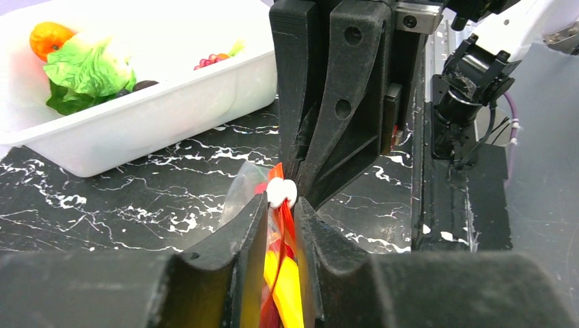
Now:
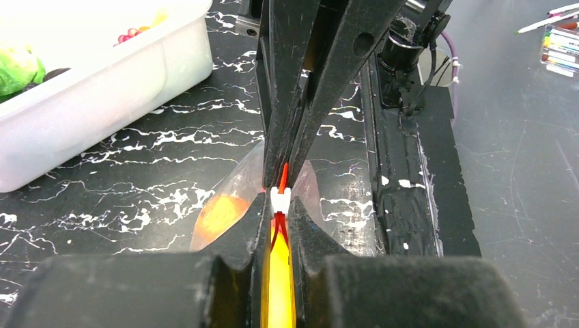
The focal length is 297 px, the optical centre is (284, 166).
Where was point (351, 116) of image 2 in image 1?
[400, 161]
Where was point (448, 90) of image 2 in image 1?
[504, 150]
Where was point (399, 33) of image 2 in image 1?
[460, 89]
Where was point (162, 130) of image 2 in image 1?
[221, 146]
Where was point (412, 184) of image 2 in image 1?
[454, 239]
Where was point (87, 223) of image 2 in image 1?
[141, 216]
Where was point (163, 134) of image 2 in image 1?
[221, 149]
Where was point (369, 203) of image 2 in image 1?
[407, 249]
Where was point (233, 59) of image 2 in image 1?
hidden
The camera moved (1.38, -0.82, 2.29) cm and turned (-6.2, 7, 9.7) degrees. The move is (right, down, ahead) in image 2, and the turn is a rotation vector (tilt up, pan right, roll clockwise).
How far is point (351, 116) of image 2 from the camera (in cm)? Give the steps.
Match in image 1: (400, 161)
Lens distortion: small
Corrected for the turn = (400, 161) rotated by (6.2, -7, -9.7) degrees = (356, 114)
Parallax in x = 356 - 351 = 5 px, too small to triangulate
Estimated depth ≈ 47.3 cm
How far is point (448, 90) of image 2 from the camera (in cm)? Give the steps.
Match in image 1: (504, 150)
Lens distortion: small
Corrected for the turn = (504, 150) rotated by (6.2, -7, -9.7) degrees = (448, 88)
Parallax in y = 88 - 90 = -2 px, too small to triangulate
Estimated depth ≈ 49.1 cm
